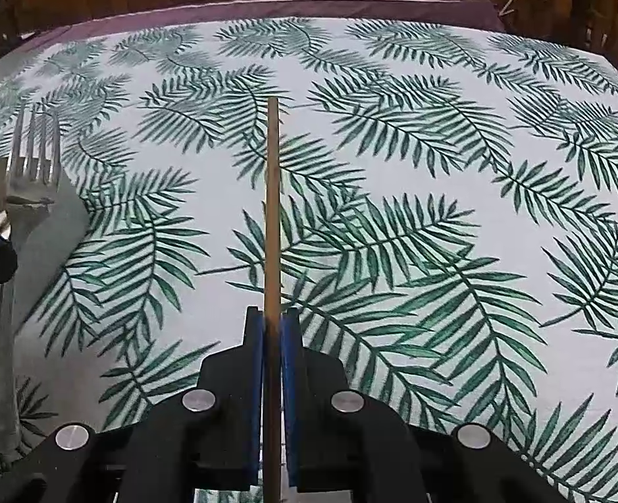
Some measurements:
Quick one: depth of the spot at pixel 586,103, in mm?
The depth is 362 millimeters.
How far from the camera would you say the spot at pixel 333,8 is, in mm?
I'd estimate 954 millimeters.
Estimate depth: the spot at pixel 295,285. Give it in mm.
Looks like 238 millimeters.
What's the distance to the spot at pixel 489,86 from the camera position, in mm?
Somewhere near 388 millimeters.
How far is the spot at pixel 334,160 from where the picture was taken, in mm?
Somewhere near 314 millimeters.
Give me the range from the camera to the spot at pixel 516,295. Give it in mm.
Depth: 220 millimeters.
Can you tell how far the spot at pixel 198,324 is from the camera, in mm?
Somewhere near 224 millimeters.
